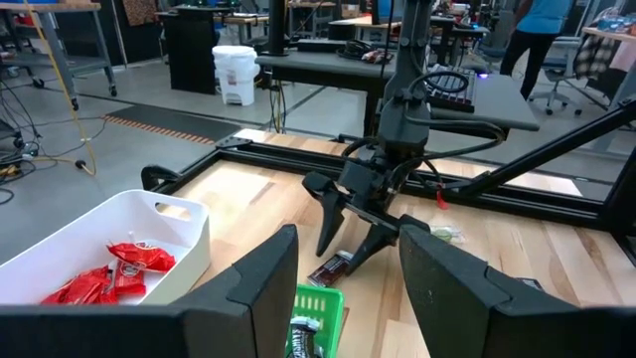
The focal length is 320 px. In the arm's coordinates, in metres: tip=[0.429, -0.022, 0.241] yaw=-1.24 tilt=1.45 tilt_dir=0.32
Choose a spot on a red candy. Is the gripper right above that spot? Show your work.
Red candy: at (142, 255)
Going straight down, the gripper lands: below the picture
Error right in the picture ≈ -0.220 m
Error up in the picture ≈ 0.222 m
Picture right, in the arm's axes = (cos(yaw), sin(yaw)) = (cos(-1.24), sin(-1.24)) = (0.325, -0.946)
Picture up, in the arm's axes = (-sin(yaw), cos(yaw)) = (0.946, 0.325)
Move = error right * picture right + error up * picture up = -0.220 * (0.325, -0.946) + 0.222 * (0.946, 0.325) = (0.139, 0.280) m
Goal = tip + move = (0.429, -0.022) + (0.139, 0.280) = (0.568, 0.258) m
Length of the move = sqrt(0.139^2 + 0.280^2) = 0.313 m
Lined up (within 0.02 m)? 0.313 >= 0.02, so no
